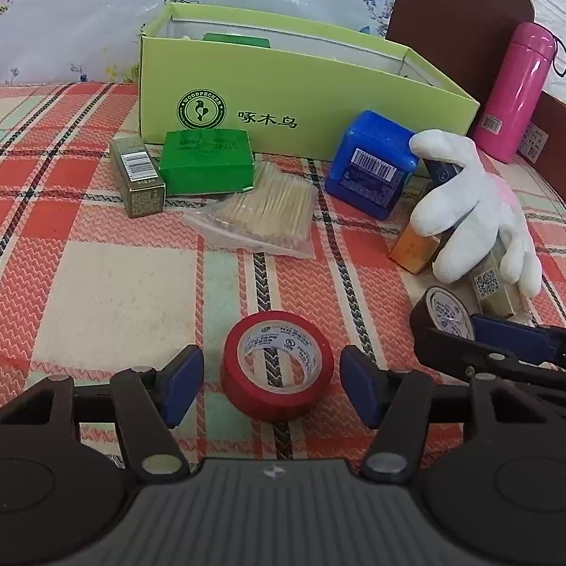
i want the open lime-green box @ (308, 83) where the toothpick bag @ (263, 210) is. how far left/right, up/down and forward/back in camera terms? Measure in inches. 1.3 inches left; 3.9 inches down; 1.0 inches back
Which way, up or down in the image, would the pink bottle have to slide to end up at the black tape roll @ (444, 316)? Down
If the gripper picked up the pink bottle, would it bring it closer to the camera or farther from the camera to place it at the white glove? Closer
